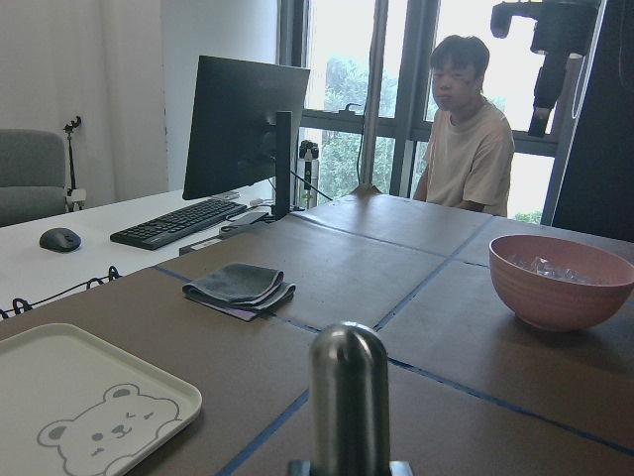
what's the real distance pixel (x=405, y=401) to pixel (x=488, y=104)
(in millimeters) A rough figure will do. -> Approx. 1646 mm.
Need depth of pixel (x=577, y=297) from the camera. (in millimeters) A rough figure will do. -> Approx. 583 mm.
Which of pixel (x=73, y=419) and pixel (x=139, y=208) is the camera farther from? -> Pixel (x=139, y=208).
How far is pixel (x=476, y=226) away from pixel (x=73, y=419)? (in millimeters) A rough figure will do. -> Approx. 966 mm.
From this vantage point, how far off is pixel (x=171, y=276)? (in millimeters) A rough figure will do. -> Approx. 760 mm.
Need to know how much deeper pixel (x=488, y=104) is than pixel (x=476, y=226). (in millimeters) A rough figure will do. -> Approx. 710 mm.
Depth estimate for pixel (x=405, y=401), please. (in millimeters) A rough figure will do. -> Approx. 496 mm.
